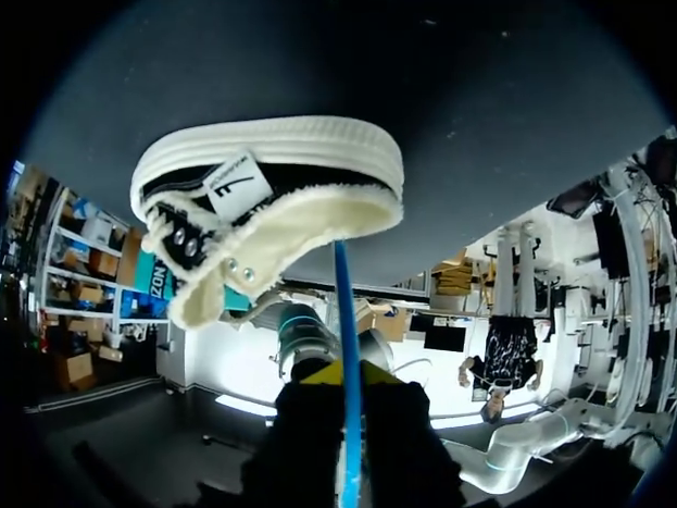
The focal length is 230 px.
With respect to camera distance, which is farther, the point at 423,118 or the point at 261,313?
the point at 261,313

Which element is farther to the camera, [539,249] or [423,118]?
[539,249]

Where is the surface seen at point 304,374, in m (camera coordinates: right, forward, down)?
(-0.045, 0.264, 0.155)

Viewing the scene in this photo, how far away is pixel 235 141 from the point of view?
0.12 metres

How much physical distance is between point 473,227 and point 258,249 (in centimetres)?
22.4

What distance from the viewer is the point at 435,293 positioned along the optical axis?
289.9 centimetres

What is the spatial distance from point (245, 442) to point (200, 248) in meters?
4.27

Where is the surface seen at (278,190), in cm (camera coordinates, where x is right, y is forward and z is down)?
(-3.2, 11.7, -3.4)

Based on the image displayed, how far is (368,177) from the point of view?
0.390ft

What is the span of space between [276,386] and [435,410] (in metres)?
2.65

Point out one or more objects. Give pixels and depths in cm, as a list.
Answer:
- shoe [271,203]: 11.5 cm
- insole [313,219]: 17.6 cm

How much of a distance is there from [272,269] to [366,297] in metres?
1.28

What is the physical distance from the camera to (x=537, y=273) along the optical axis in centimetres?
224.8

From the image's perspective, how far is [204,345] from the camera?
10.821ft

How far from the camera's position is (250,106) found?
0.11 metres

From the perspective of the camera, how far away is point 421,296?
1359 mm

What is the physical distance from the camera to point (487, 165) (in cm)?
12.8

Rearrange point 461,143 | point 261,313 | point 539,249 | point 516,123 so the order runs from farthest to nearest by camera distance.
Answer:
point 261,313, point 539,249, point 461,143, point 516,123
